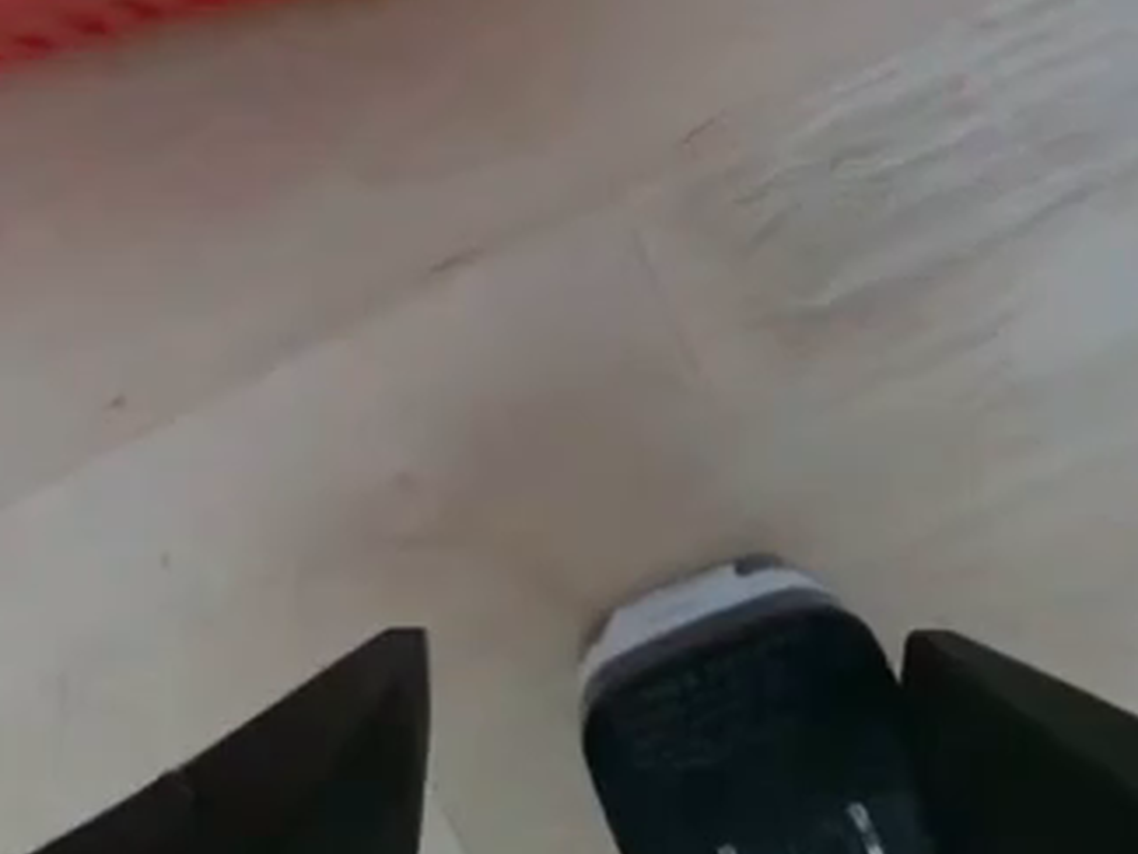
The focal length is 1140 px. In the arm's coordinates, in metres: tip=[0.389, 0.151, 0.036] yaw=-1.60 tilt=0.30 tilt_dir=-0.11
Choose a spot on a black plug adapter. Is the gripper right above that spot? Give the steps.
Black plug adapter: pixel (744, 768)
Going straight down, the gripper lands at: (660, 660)
Gap right in the picture ~ 0.007 m
Gap up in the picture ~ -0.010 m
Picture right, in the arm's axes = (cos(yaw), sin(yaw)) = (cos(-1.60), sin(-1.60)) = (-0.029, -1.000)
Picture up, in the arm's axes = (-sin(yaw), cos(yaw)) = (1.000, -0.029)
Move = gap right * picture right + gap up * picture up = 0.007 * (-0.029, -1.000) + (-0.010) * (1.000, -0.029) = (-0.010, -0.007) m
Goal = tip + move = (0.389, 0.151) + (-0.010, -0.007) = (0.379, 0.144) m
Distance to move = sqrt((-0.010)**2 + (-0.007)**2) = 0.012 m
Lined up (within 0.02 m)? 0.012 < 0.02, so yes
